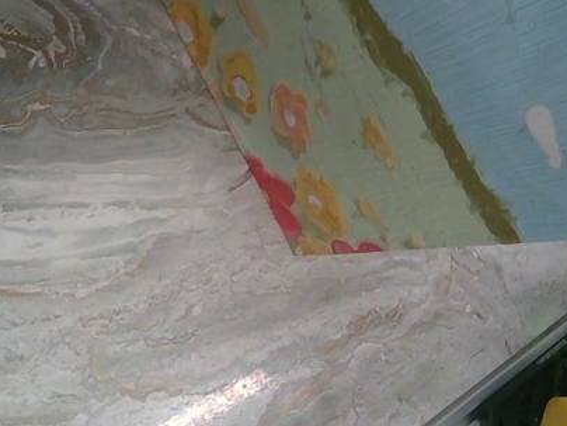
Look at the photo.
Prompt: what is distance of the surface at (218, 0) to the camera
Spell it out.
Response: twenty-seven centimetres

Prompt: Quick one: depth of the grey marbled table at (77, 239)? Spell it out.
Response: twenty-six centimetres

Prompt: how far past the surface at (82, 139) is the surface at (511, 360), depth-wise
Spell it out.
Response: seventeen centimetres

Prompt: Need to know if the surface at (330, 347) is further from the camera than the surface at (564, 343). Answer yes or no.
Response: no

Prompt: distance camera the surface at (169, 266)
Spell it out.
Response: twenty-eight centimetres

